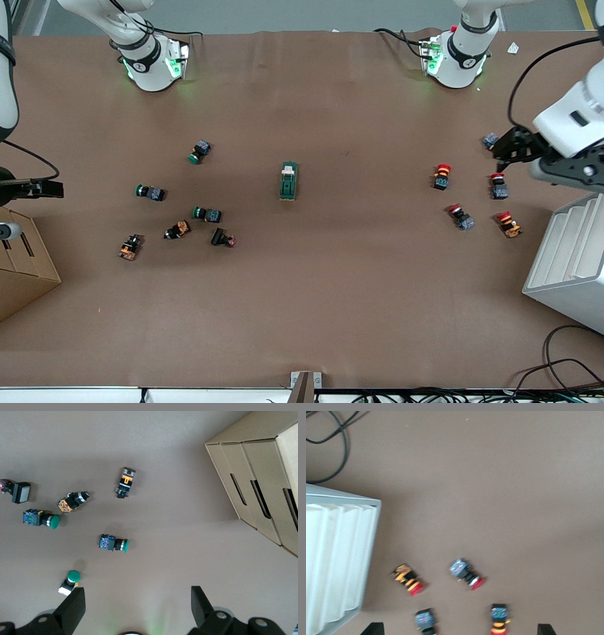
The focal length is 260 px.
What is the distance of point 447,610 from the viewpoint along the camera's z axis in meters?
0.63

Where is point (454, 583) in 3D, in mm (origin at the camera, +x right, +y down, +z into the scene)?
(-1, 147, 623)

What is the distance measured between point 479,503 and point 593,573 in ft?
1.03

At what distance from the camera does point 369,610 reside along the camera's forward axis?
657 millimetres

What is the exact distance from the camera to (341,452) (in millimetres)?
643

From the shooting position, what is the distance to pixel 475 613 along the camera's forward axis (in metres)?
0.62

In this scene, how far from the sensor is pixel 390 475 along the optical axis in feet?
2.07

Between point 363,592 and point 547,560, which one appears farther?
point 363,592

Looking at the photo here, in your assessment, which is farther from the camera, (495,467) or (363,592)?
(363,592)

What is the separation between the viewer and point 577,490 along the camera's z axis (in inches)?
22.60

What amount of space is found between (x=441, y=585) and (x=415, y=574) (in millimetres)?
67

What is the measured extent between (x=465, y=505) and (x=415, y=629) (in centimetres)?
33.1

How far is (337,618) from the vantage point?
0.57 meters

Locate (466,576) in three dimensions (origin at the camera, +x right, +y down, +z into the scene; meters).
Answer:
(0.027, 0.124, 0.596)

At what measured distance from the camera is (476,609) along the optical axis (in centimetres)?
61.9

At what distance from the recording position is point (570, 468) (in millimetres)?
574

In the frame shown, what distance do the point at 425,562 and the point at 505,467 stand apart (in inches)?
11.48

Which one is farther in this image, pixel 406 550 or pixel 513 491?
pixel 406 550

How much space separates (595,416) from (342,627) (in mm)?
789

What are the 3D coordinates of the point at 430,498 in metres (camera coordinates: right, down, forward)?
(-0.057, -0.056, 0.620)

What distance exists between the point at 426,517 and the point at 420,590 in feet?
0.59
